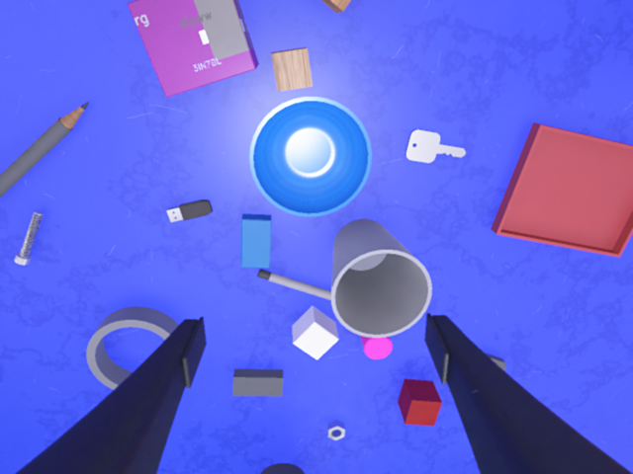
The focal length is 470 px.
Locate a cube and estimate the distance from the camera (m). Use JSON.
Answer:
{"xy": [292, 69], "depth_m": 0.358}

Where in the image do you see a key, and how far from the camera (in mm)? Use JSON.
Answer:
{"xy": [428, 146], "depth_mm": 416}

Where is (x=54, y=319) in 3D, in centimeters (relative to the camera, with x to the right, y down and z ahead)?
(-25.9, 8.2, 46.2)

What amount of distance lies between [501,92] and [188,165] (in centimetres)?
28.1

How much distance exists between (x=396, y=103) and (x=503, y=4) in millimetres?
113

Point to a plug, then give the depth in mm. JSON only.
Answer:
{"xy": [190, 210], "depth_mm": 419}

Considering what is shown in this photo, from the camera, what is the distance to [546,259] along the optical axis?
1.567 ft

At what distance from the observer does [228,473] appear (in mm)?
566

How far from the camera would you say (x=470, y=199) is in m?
0.444

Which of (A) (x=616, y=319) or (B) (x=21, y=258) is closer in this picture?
(B) (x=21, y=258)

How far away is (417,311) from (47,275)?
344 mm

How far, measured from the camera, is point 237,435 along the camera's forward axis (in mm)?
543

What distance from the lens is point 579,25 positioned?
38.8cm

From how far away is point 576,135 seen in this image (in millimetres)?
413

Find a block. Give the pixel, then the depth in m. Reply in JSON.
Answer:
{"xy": [255, 240], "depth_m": 0.427}

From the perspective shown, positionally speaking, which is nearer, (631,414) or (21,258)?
(21,258)

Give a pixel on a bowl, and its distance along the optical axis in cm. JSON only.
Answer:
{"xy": [311, 156], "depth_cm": 41.1}

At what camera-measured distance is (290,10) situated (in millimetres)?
367

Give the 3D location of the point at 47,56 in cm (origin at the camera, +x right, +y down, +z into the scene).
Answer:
(-21.1, -14.2, 36.7)

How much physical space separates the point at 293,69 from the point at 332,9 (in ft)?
0.189

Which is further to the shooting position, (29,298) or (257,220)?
(29,298)

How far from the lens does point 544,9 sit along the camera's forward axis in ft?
1.249

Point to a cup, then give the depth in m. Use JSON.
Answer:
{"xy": [376, 281], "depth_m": 0.443}
